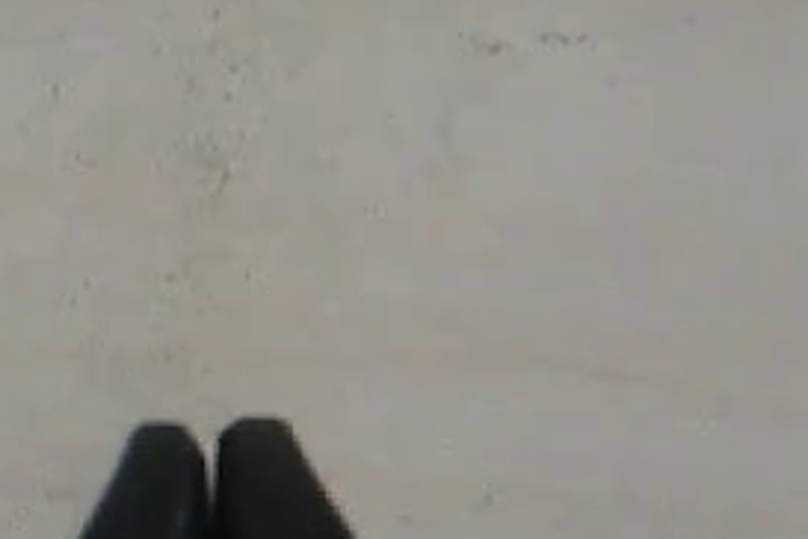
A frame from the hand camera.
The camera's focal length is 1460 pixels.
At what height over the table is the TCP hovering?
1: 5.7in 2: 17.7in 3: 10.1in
1

